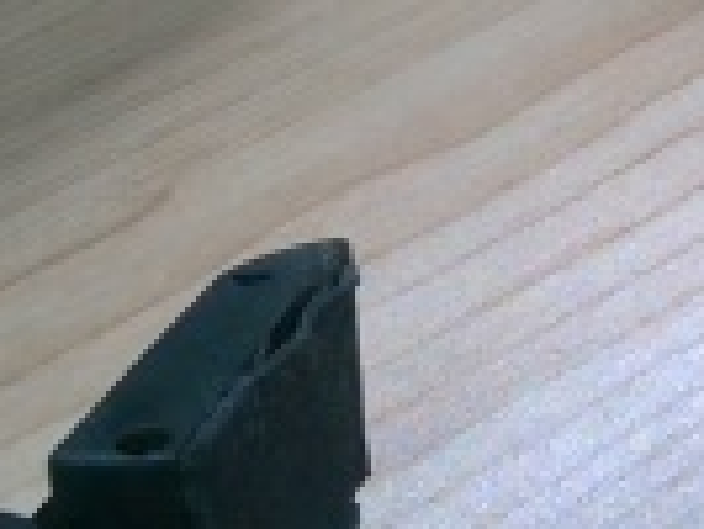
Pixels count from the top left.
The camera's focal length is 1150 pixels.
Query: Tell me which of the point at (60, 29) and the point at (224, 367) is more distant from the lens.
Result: I'd go with the point at (60, 29).
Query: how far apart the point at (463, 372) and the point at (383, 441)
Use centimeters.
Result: Around 1.3 centimetres, point to point.
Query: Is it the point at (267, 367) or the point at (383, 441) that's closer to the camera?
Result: The point at (267, 367) is nearer the lens.
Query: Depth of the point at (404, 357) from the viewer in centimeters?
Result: Depth: 14.4 centimetres.
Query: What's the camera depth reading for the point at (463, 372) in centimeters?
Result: Approximately 14.1 centimetres.
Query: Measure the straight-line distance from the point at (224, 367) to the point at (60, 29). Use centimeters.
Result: I'd say 13.2 centimetres.
